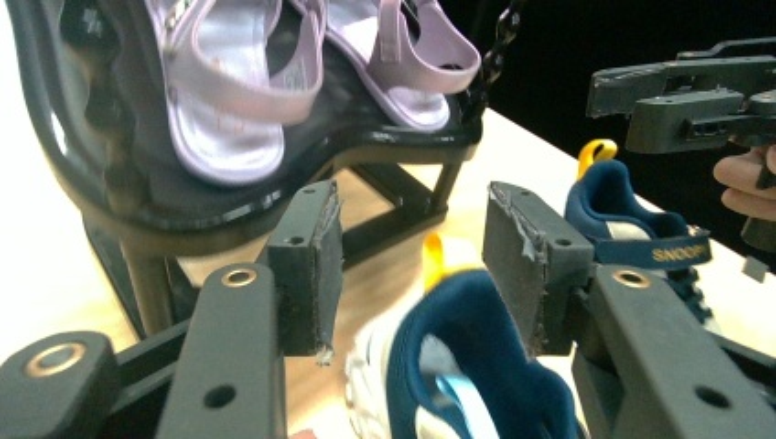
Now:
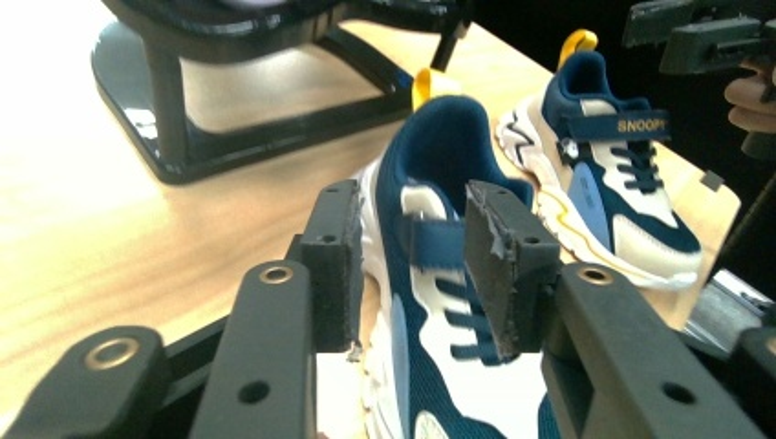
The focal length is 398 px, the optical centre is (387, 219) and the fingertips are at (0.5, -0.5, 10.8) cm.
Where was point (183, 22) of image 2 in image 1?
[165, 223]
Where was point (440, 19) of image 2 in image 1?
[446, 148]
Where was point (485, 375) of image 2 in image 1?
out of view
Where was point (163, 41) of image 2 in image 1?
[145, 249]
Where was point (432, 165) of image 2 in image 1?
[451, 333]
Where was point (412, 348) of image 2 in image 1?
out of view
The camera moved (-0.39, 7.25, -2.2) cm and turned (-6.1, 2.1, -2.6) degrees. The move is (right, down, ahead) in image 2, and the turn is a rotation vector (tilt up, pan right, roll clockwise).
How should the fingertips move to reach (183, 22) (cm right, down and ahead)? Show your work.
In image 1: (165, 223)
Lens distortion: small
Without the rotation = (165, 223) rotated by (6.1, -2.1, 2.6) degrees = (145, 169)
Shift in y = 169 - 22 = 147 px
Pixels from centre = 169 - 219 = -50 px
Depth = (focal length * move down - pixels from centre * move ahead) / shift = (398 * 7.25 - (-50) * (-2.2)) / 147 = (2885.5 - 110) / 147 = 2775.5 / 147 = 18.9 cm
Right of the camera: about -9.8 cm
Down from the camera: about -9.5 cm
Offset = (right, down, depth) - fingertips = (-9.8, -9.5, 18.9) - (0.5, -0.5, 10.8) = (-10.3, -9.0, 8.1) cm
Between the fingers? no
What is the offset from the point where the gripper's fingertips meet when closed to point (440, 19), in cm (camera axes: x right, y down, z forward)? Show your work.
In image 1: (446, 148)
Lens distortion: small
Without the rotation = (446, 148) rotated by (6.1, -2.1, 2.6) degrees = (437, 106)
Shift in y = 106 - 19 = 87 px
Pixels from centre = 106 - 219 = -113 px
Depth = (focal length * move down - pixels from centre * move ahead) / shift = (398 * 7.25 - (-113) * (-2.2)) / 87 = (2885.5 - 248.6) / 87 = 2636.9 / 87 = 30.3 cm
Right of the camera: about 4.0 cm
Down from the camera: about -15.4 cm
Offset = (right, down, depth) - fingertips = (4.0, -15.4, 30.3) - (0.5, -0.5, 10.8) = (3.5, -14.9, 19.5) cm
Between the fingers? no
